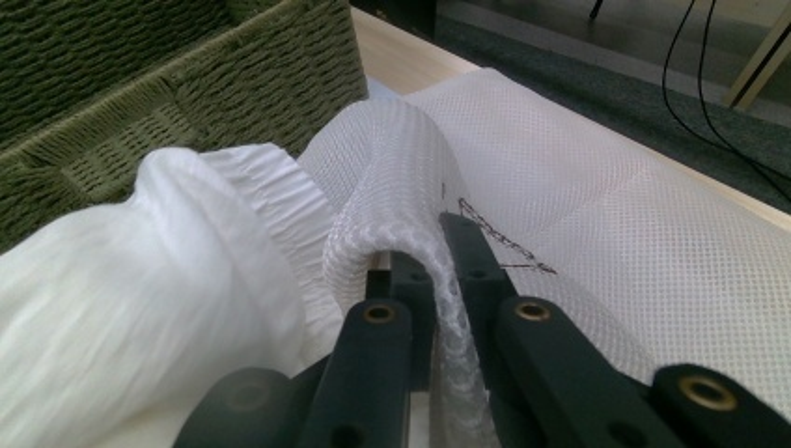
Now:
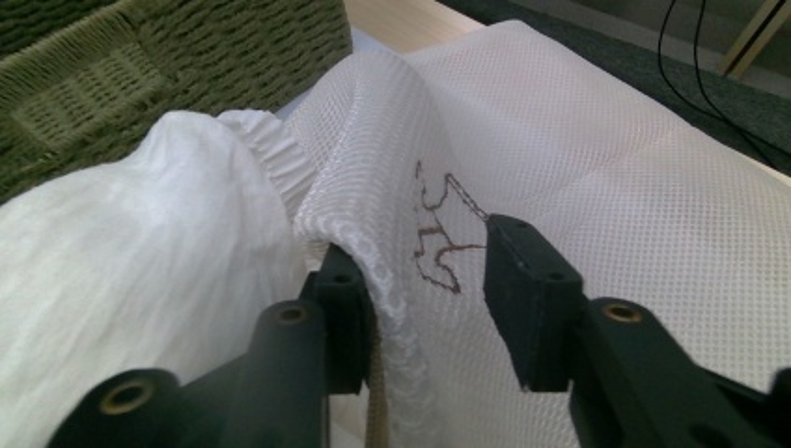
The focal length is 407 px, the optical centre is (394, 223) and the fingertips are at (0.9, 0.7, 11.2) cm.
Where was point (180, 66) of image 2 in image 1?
[210, 121]
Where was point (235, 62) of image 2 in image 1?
[261, 115]
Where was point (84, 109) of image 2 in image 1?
[123, 162]
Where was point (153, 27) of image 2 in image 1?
[189, 88]
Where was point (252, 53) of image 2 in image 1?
[276, 106]
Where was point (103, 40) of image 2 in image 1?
[145, 101]
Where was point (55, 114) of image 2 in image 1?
[96, 169]
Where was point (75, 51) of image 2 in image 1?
[120, 112]
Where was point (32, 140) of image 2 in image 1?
[77, 193]
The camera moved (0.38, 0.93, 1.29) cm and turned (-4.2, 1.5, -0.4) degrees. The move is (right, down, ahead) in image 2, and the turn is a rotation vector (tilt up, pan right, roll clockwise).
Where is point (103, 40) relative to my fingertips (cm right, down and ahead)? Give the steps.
Same point in image 1: (145, 101)
Lens distortion: small, but the point shifts too little to triangulate reliably
Depth ≈ 22.9 cm
Right of the camera ≈ -16.6 cm
Down from the camera ≈ -10.4 cm
Offset = (right, down, depth) - fingertips = (-16.6, -10.4, 22.9) - (0.9, 0.7, 11.2) = (-17.5, -11.1, 11.7) cm
Would closing now pinch that exact spot? no
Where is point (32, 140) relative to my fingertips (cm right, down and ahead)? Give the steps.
Same point in image 1: (77, 193)
Lens distortion: small
Corrected for the turn = (77, 193) rotated by (4.2, -1.5, 0.4) degrees = (57, 159)
Shift in x = 57 - 32 = 25 px
Pixels from centre = 57 - 394 = -337 px
Depth = (focal length × move right - pixels from centre × move ahead) / shift = (407 × 0.38 - (-337) × 1.29) / 25 = (154.66 - (-434.73)) / 25 = 589.39 / 25 = 23.6 cm
Right of the camera ≈ -21.2 cm
Down from the camera ≈ -4.8 cm
Offset = (right, down, depth) - fingertips = (-21.2, -4.8, 23.6) - (0.9, 0.7, 11.2) = (-22.1, -5.5, 12.4) cm
Would closing now pinch that exact spot? no
